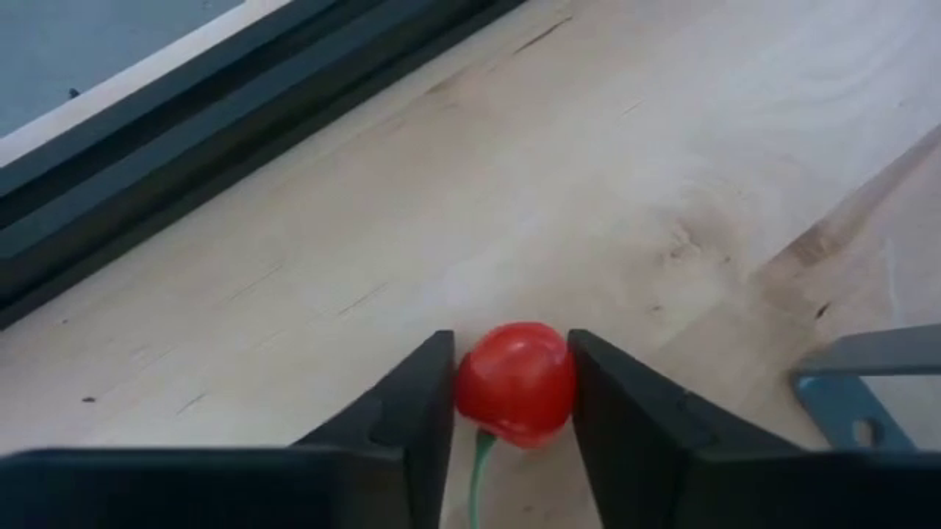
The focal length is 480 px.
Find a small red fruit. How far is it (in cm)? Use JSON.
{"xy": [515, 387], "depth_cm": 9.1}
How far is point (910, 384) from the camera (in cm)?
10.4
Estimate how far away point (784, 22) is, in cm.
12.1
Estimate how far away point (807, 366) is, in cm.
10.3
